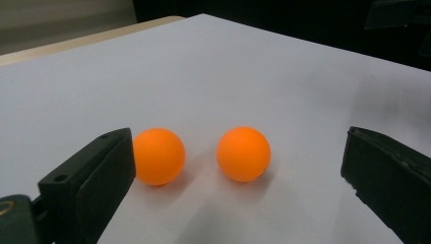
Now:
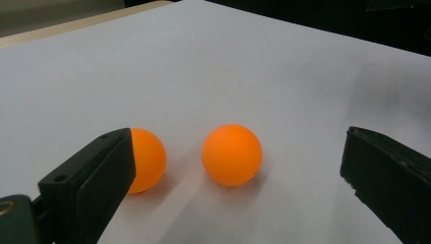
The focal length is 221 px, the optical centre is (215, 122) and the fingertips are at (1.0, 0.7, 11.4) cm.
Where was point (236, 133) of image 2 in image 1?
[247, 134]
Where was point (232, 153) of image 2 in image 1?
[245, 150]
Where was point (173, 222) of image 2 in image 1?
[191, 211]
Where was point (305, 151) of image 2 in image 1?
[309, 153]
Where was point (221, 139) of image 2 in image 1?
[234, 139]
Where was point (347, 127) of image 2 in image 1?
[348, 128]
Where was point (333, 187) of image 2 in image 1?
[336, 186]
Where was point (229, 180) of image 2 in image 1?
[240, 176]
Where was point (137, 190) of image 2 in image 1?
[158, 183]
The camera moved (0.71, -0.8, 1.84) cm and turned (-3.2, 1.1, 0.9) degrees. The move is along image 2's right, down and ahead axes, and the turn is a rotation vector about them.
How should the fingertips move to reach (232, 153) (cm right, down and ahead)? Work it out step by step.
Match in image 1: (245, 150)
Lens distortion: small
With the camera's turn undone = (245, 150) rotated by (3.2, -1.1, -0.9) degrees = (241, 137)
Disparity in y = 137 − 153 = -16 px
Pixels from centre = 137 − 122 = 15 px
Depth = (focal length × move down − pixels from centre × move ahead) ÷ disparity = (221 × (-0.8) − 15 × 1.84) ÷ (-16) = (-176.8 − 27.6) ÷ (-16) = -204.4 ÷ (-16) = 12.8 cm
Right of the camera = (x − centre x) × depth ÷ focal length = (232 − 215) × 12.8 ÷ 221 = 1.0 cm
Down from the camera = (y − centre y) × depth ÷ focal length = (153 − 122) × 12.8 ÷ 221 = 1.8 cm
From the fingertips = (right, down, depth) − fingertips = (1.0, 1.8, 12.8) − (1.0, 0.7, 11.4) = (0.0, 1.1, 1.4) cm
Between the fingers? maybe
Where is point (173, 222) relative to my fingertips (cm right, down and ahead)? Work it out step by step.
Match in image 1: (191, 211)
Lens distortion: small
With the camera's turn undone = (191, 211) rotated by (3.2, -1.1, -0.9) degrees = (189, 198)
Disparity in y = 198 − 222 = -24 px
Pixels from centre = 198 − 122 = 76 px
Depth = (focal length × move down − pixels from centre × move ahead) ÷ disparity = (221 × (-0.8) − 76 × 1.84) ÷ (-24) = (-176.8 − 139.84) ÷ (-24) = -316.64 ÷ (-24) = 13.2 cm
Right of the camera = (x − centre x) × depth ÷ focal length = (173 − 215) × 13.2 ÷ 221 = -2.5 cm
Down from the camera = (y − centre y) × depth ÷ focal length = (222 − 122) × 13.2 ÷ 221 = 6.0 cm
From the fingertips = (right, down, depth) − fingertips = (-2.5, 6.0, 13.2) − (1.0, 0.7, 11.4) = (-3.5, 5.3, 1.8) cm
Between the fingers? no
